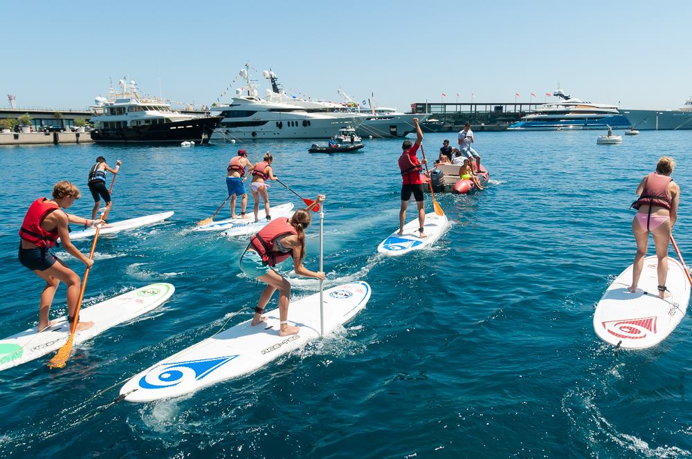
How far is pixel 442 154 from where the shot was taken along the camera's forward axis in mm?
22703

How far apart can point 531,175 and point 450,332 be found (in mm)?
25356

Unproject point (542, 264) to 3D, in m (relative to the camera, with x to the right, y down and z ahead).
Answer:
(4.84, 0.86, 11.38)

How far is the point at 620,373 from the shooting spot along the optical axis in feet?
21.1

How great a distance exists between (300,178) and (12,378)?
2553cm

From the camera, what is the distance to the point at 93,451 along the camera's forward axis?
5.15 m

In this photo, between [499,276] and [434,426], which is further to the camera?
[499,276]

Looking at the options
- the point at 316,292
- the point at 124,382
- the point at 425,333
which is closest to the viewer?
the point at 124,382

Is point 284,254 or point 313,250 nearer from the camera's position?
point 284,254

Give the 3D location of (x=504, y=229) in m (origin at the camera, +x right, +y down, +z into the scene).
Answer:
(5.19, -0.01, 15.19)

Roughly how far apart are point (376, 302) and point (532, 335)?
2891 millimetres

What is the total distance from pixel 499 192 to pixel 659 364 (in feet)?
56.1

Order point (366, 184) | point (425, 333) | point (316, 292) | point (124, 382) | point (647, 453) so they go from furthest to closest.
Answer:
1. point (366, 184)
2. point (316, 292)
3. point (425, 333)
4. point (124, 382)
5. point (647, 453)

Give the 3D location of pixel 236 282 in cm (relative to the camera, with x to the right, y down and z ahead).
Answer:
(-246, 119, 1036)

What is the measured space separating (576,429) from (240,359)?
443cm

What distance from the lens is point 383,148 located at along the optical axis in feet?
196

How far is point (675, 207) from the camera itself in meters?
7.43

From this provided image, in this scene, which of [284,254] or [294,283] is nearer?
[284,254]

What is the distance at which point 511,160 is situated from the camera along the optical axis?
137 feet

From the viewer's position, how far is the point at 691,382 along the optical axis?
6.23m

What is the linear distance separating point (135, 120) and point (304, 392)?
7439 cm

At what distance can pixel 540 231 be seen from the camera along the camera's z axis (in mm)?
14805

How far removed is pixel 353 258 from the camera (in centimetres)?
1195
